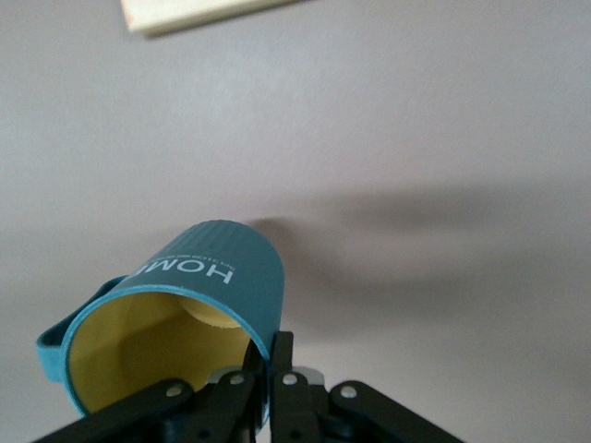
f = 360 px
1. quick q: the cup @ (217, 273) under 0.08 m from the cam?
No.
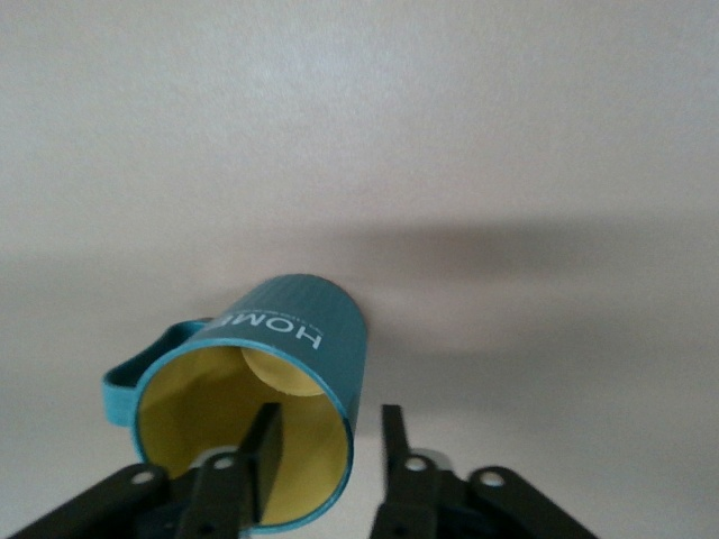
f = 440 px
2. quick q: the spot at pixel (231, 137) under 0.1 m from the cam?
No.
